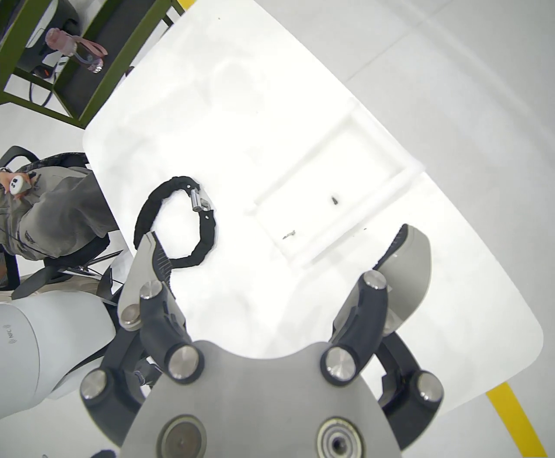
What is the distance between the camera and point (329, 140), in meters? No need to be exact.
Roughly 0.37 meters.
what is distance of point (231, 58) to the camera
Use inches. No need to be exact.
Somewhere near 17 inches.
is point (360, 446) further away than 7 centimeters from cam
no
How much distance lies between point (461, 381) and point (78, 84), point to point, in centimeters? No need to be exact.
Straight line: 153 centimeters.
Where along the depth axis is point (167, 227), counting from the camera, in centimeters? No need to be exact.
The camera is 48 centimeters from point (167, 227).
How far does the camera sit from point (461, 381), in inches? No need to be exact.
Approximately 12 inches.
